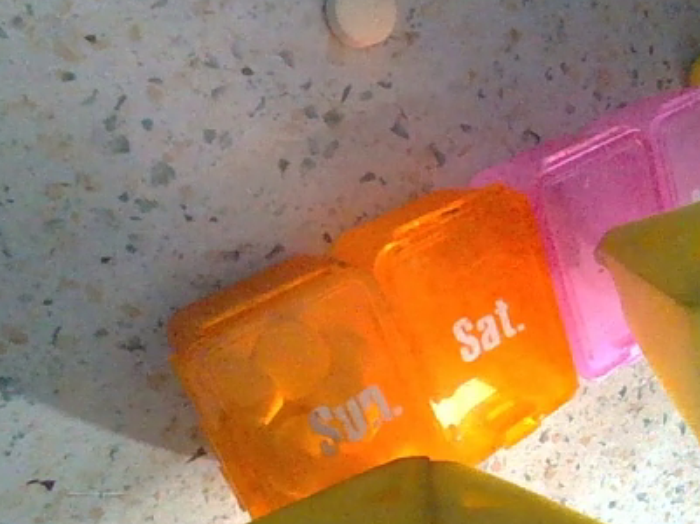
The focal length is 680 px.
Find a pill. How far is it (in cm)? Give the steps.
Pixel: (362, 4)
Opposite edges: (327, 11), (395, 11)
Size in pixels = 395 - 327 = 68 px
Real size ≈ 1.1 cm
Depth = focal length * real size / size in pixels = 680 * 1.1 / 68 = 11.0 cm
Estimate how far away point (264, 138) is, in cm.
10.9
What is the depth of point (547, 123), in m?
0.136
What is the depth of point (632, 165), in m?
0.118
